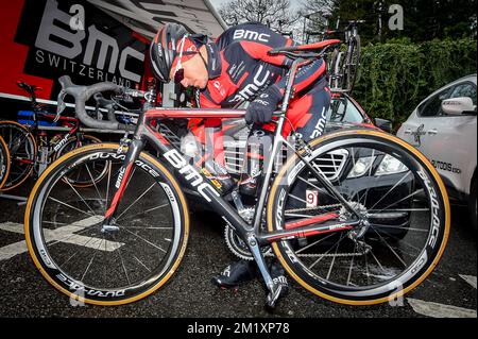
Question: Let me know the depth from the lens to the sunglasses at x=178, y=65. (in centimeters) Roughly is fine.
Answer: Around 139 cm.

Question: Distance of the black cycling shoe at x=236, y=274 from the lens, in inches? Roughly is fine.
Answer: The black cycling shoe at x=236, y=274 sits about 59 in away.

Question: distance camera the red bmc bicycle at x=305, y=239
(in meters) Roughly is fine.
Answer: 1.36 m or so.

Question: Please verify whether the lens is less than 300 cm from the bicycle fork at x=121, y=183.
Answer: Yes

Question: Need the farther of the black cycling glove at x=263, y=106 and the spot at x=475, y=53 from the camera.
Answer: I think the black cycling glove at x=263, y=106.

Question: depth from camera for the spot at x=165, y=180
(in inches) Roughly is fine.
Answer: Its depth is about 51 in.

